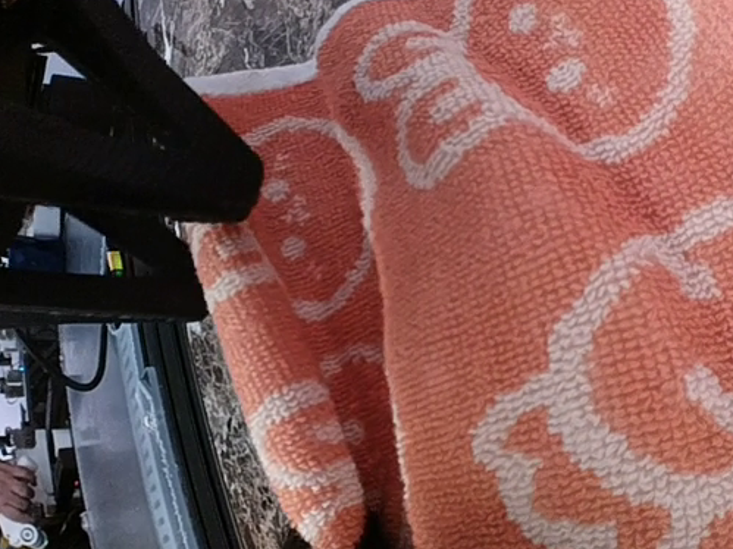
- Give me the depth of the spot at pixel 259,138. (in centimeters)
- Roughly 11.2 cm.
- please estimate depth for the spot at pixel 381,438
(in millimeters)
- Roughly 88 mm.
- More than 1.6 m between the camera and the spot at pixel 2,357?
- Yes.
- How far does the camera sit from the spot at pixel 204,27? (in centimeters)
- Roughly 23.1 cm.
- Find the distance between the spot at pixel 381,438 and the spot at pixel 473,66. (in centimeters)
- Roughly 6.8 cm.
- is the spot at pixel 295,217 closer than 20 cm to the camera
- Yes.
